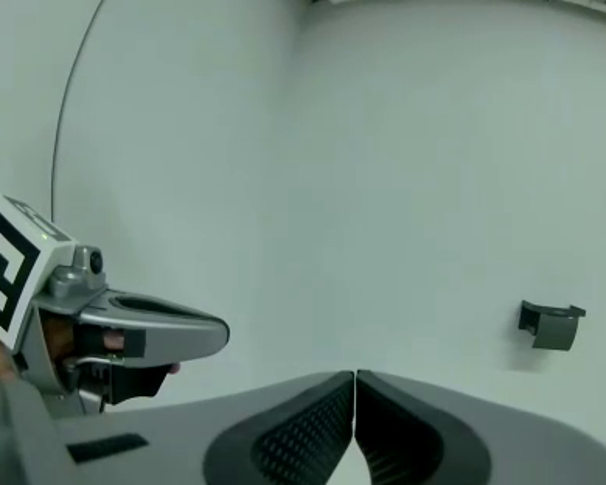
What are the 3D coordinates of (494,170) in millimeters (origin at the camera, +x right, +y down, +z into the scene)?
(625, -259, 601)

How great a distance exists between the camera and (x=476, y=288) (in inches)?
23.92

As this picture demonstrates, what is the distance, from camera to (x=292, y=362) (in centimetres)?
94.8

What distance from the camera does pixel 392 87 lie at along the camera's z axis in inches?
32.43

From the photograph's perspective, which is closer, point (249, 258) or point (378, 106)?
point (378, 106)

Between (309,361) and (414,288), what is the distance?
1.716 feet

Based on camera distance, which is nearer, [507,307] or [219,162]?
[507,307]

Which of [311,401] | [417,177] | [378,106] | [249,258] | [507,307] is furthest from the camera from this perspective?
[249,258]

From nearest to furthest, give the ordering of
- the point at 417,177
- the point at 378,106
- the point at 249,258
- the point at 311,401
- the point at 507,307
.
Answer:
the point at 311,401, the point at 507,307, the point at 417,177, the point at 378,106, the point at 249,258

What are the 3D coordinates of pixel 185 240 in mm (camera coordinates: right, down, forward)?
(-391, -10, 774)

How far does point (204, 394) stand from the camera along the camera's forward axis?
81.4cm

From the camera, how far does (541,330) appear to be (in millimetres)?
413

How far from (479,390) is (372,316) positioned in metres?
0.471

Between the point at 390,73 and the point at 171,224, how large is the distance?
101.1cm

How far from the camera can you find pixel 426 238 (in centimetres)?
71.1

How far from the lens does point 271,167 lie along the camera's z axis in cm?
110.0

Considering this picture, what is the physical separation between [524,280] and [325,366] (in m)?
0.799

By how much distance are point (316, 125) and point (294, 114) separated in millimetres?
154

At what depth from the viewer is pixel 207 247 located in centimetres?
85.0

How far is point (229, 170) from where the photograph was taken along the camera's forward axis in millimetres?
910

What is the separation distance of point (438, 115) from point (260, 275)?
0.992 m

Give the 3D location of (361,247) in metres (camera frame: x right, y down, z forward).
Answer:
(0.210, 0.019, 0.833)

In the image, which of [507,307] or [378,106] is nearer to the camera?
[507,307]
